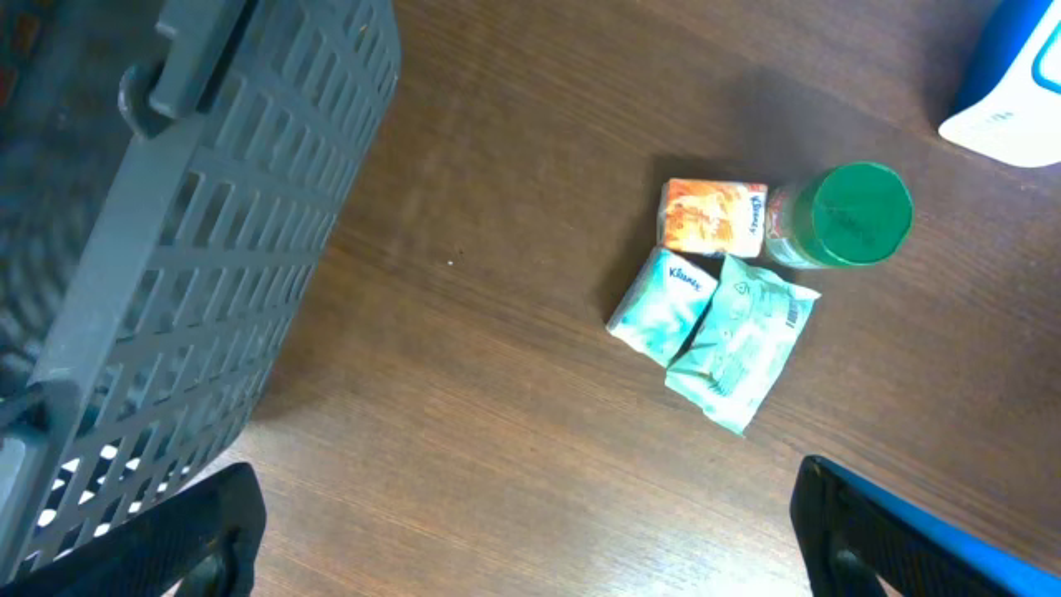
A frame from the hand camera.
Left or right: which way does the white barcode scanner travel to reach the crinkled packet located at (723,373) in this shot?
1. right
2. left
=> 2
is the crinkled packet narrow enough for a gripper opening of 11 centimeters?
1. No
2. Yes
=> 2
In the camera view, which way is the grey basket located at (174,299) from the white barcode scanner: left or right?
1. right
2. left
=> 2
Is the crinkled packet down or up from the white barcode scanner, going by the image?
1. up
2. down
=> 2
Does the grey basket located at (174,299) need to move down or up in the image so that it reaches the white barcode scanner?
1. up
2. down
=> 1
